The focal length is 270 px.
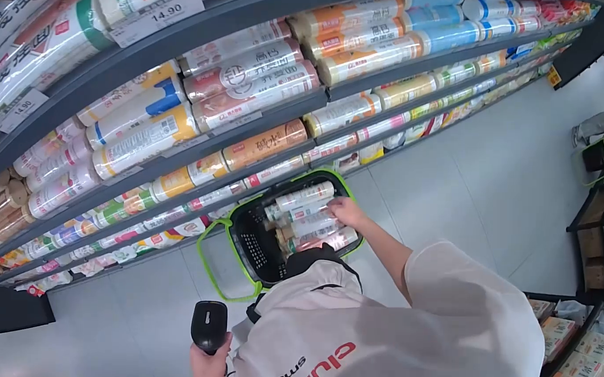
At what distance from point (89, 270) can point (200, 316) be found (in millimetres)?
1370

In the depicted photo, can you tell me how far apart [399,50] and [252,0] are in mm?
397

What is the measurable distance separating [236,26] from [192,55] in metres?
0.292

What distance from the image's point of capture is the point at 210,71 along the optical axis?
1.552 ft

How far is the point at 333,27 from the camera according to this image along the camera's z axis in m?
0.475

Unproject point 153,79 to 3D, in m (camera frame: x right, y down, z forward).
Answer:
(-0.287, -0.206, 0.433)

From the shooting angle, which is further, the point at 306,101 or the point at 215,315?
the point at 306,101

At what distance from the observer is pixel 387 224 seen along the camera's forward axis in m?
1.584

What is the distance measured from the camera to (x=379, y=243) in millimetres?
583

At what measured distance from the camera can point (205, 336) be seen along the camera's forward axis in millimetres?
398

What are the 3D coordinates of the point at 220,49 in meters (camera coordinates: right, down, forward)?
(-0.166, -0.284, 0.483)

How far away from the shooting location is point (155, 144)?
0.444 m

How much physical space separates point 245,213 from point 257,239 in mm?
285

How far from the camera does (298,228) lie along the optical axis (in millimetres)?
1124

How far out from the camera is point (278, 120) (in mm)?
567

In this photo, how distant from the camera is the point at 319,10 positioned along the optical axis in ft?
1.446

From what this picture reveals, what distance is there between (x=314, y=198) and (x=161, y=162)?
75.3 centimetres

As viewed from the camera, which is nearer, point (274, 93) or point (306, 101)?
point (274, 93)

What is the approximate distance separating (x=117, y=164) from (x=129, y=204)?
1.139 ft

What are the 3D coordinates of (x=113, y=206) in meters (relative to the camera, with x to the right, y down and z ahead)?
(-0.586, 0.070, 0.694)
